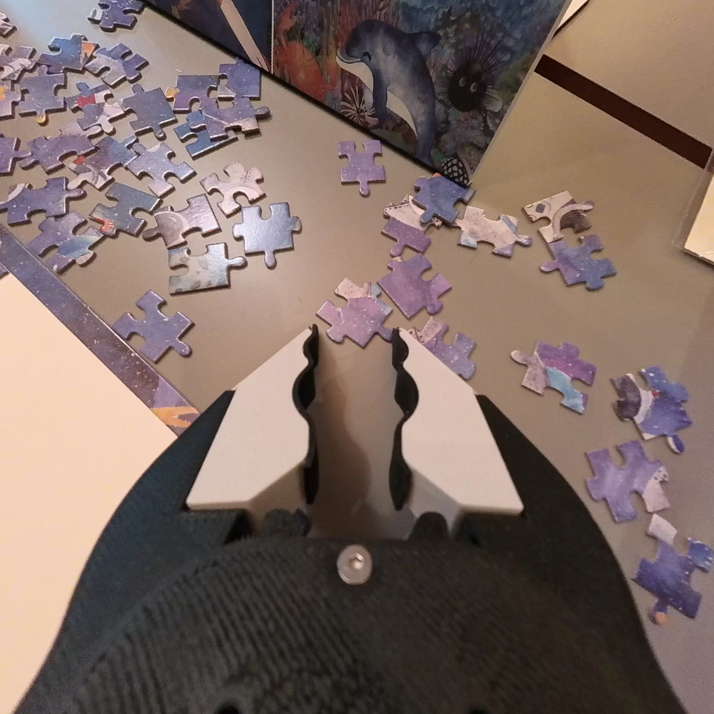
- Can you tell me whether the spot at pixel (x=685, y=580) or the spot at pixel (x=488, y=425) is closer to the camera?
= spot at pixel (x=488, y=425)
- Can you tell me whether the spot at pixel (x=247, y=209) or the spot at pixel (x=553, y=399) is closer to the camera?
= spot at pixel (x=553, y=399)
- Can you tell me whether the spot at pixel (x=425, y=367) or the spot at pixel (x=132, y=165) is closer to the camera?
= spot at pixel (x=425, y=367)
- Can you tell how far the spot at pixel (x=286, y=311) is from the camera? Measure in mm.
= 159
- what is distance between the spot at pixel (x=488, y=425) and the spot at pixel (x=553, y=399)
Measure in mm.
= 93
